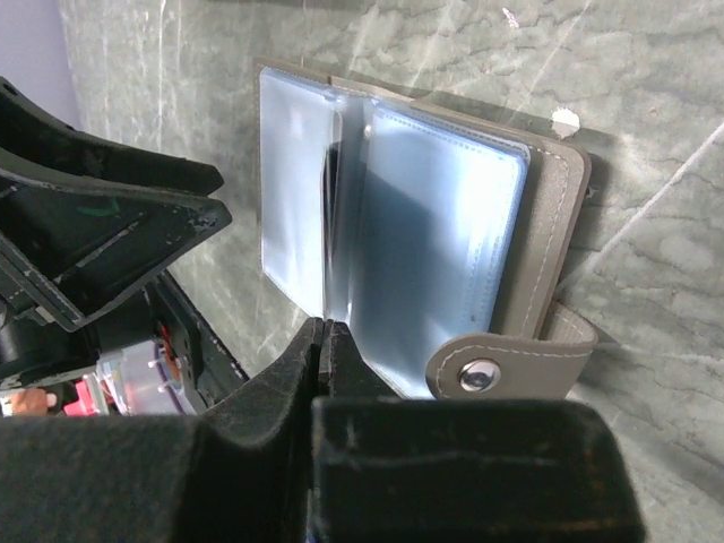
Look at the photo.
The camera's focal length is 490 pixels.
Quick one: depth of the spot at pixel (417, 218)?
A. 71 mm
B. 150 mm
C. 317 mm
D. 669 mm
B.
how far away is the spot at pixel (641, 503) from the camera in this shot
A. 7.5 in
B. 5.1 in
B.
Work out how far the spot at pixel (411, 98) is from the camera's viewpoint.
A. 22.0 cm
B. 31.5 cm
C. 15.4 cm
C.
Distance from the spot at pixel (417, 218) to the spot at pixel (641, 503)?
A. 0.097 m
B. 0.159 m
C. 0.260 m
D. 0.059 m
A.
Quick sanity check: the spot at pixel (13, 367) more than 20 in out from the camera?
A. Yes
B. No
B.
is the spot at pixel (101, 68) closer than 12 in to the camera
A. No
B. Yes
A.
